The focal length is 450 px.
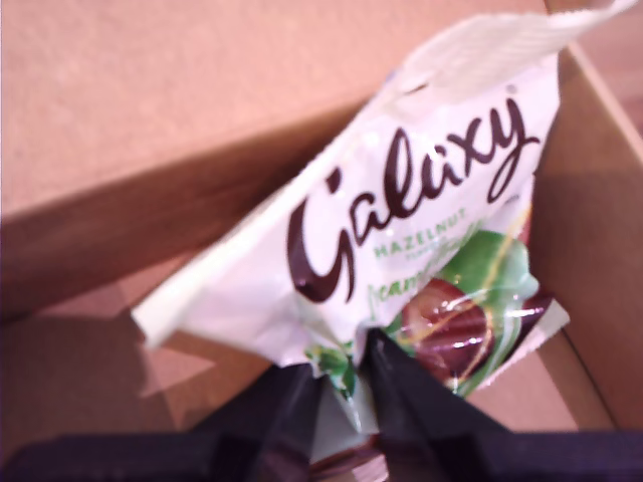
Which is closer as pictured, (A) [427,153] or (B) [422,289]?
(A) [427,153]

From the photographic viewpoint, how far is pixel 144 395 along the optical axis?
0.445 ft

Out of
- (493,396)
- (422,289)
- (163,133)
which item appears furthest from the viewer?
(493,396)

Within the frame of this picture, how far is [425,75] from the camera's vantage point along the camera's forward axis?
0.092 meters

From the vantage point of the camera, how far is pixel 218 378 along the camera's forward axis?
0.141 m

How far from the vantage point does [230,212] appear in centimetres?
13.0

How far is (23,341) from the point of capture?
5.23 inches

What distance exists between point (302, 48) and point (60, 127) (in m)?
0.050

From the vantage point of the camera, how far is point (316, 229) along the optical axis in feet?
0.292

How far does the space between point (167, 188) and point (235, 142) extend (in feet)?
0.061

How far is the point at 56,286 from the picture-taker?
0.125 m

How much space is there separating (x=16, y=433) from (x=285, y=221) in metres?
0.106

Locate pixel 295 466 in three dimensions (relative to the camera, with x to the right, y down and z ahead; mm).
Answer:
(-7, 49, 102)

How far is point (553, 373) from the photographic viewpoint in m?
0.163

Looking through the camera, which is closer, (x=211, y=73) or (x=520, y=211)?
(x=211, y=73)

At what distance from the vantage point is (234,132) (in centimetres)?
9.2

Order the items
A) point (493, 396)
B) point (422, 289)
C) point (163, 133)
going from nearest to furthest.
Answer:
point (163, 133), point (422, 289), point (493, 396)

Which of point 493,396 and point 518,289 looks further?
point 493,396

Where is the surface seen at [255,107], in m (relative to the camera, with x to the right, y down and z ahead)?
(-0.015, -0.029, 0.094)

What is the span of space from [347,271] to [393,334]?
31 millimetres

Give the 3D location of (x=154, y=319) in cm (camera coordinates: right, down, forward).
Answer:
(-2.9, 1.2, 7.5)

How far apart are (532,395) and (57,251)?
0.501 feet

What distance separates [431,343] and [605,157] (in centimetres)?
6.5
